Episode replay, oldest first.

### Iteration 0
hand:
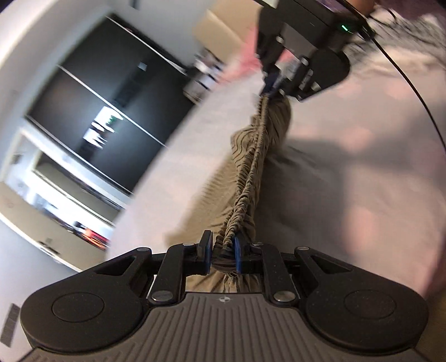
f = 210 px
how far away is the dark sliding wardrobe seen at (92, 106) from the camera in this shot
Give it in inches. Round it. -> 79 inches
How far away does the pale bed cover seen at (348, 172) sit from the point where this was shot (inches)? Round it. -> 11 inches
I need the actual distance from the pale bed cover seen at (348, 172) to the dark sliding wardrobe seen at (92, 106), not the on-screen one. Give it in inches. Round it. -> 105 inches

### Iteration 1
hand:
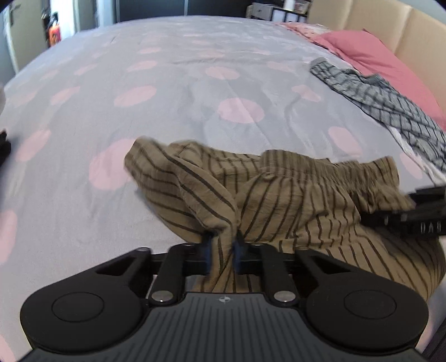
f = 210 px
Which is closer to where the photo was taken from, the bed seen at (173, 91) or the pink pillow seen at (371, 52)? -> the bed
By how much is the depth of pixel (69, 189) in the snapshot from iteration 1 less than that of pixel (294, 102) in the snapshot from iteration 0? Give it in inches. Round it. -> 14 inches
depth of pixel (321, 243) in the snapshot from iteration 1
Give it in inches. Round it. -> 6 inches
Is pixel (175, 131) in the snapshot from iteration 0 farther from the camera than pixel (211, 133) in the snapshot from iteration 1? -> yes
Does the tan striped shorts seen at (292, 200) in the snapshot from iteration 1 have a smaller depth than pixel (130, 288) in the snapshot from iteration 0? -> no
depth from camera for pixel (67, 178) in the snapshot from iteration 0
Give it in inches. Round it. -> 133 inches
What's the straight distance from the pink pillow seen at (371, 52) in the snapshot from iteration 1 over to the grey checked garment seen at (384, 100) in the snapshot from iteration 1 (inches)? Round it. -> 23 inches
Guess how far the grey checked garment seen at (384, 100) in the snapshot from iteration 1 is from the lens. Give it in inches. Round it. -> 13 inches
